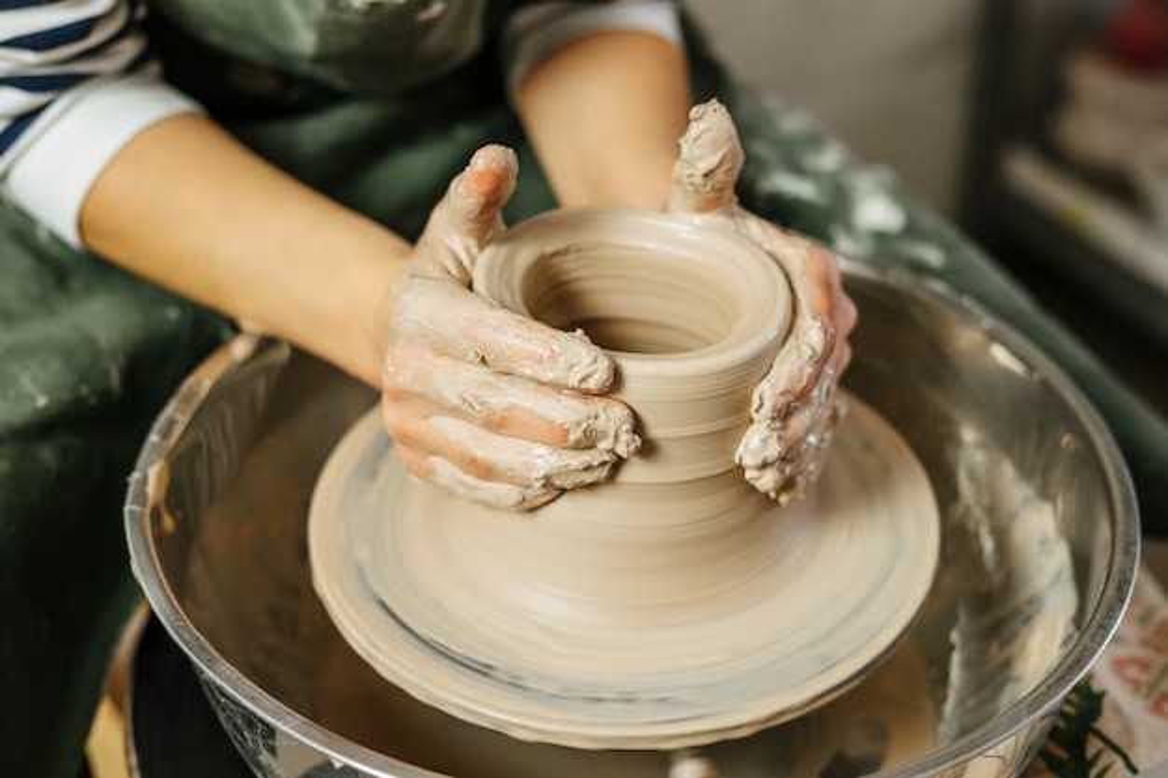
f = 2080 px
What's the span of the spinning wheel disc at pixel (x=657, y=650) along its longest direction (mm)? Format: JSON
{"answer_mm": 262}
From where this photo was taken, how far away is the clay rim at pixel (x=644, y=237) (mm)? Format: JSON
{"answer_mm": 925}
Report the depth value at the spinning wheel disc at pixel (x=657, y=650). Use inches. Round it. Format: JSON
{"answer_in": 35}
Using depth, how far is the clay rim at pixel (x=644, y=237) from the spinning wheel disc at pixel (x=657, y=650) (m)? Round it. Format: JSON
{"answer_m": 0.18}
